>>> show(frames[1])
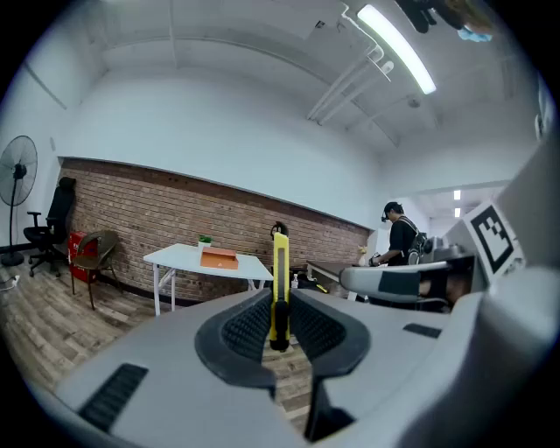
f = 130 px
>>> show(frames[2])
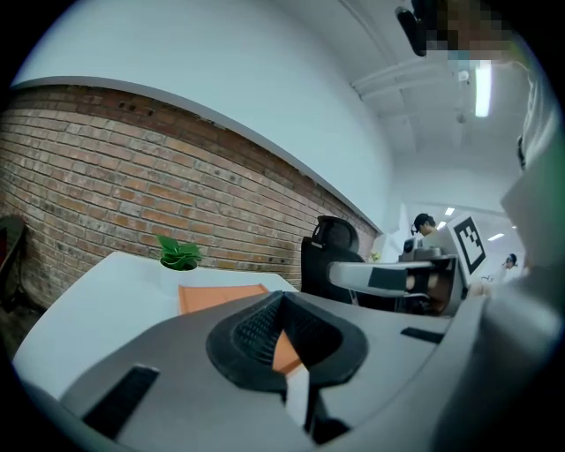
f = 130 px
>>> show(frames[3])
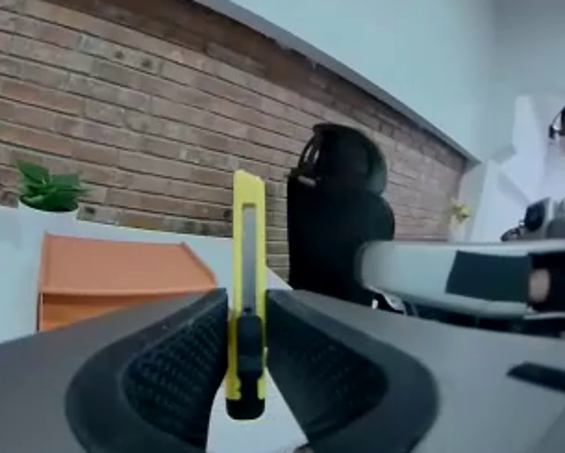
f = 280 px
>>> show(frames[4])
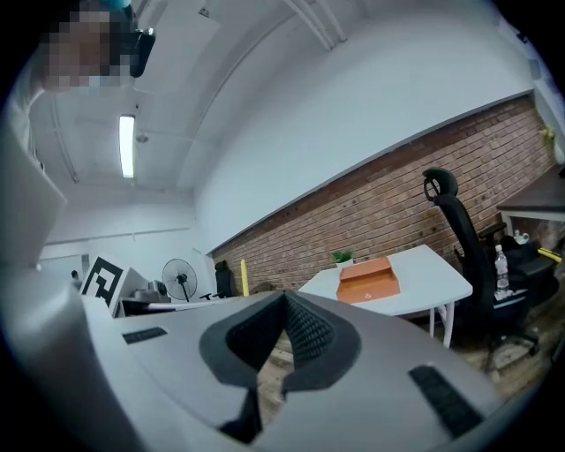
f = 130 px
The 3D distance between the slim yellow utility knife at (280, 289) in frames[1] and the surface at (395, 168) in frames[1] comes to 3.37 m.
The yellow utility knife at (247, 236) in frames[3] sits 0.12 m from the camera.
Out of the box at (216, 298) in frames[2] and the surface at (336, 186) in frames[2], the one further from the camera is the surface at (336, 186) in frames[2].
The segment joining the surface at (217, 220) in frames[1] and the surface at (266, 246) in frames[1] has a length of 0.65 m.
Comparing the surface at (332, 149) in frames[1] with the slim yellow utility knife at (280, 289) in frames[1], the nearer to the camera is the slim yellow utility knife at (280, 289) in frames[1].
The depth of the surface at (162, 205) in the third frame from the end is 0.50 m.
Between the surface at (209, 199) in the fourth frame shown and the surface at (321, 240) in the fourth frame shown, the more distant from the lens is the surface at (209, 199) in the fourth frame shown.
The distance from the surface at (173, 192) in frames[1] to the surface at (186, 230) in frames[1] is 0.45 m.
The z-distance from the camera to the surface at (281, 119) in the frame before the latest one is 1.01 m.
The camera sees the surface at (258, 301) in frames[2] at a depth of 0.09 m.
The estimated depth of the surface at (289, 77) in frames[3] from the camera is 0.97 m.
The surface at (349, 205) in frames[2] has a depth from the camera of 1.32 m.
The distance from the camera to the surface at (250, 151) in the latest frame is 1.56 m.
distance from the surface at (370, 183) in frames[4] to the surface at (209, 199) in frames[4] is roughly 2.62 m
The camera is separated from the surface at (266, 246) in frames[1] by 1.59 m.
